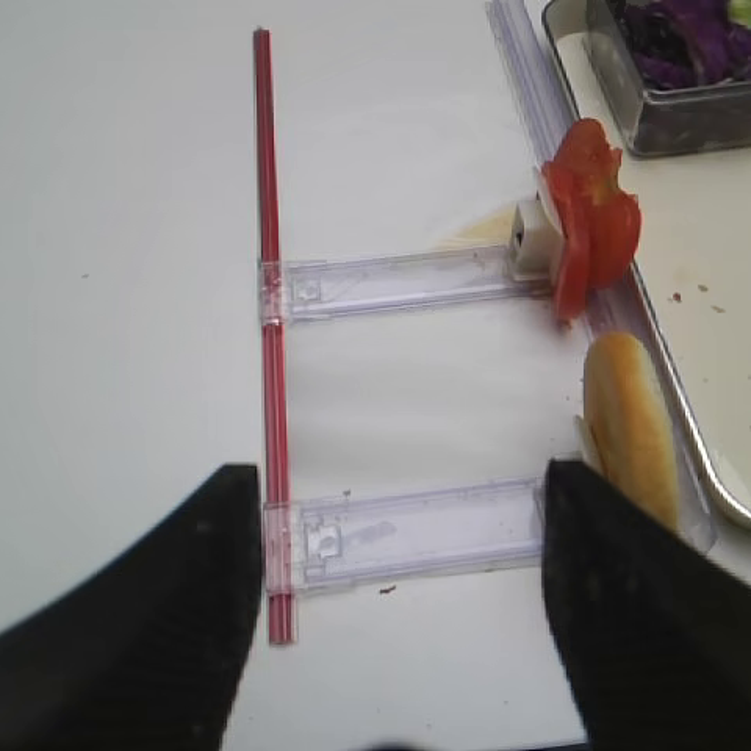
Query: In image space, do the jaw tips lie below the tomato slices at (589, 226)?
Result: Yes.
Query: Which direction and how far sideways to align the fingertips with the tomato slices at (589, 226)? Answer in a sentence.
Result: The left/right displacement of the tomato slices at (589, 226) relative to the tool tip is 0.092 m right.
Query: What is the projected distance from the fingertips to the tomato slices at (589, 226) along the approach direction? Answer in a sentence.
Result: The forward offset of the tomato slices at (589, 226) from the gripper's fingertips along the gripper's axis is 0.258 m.
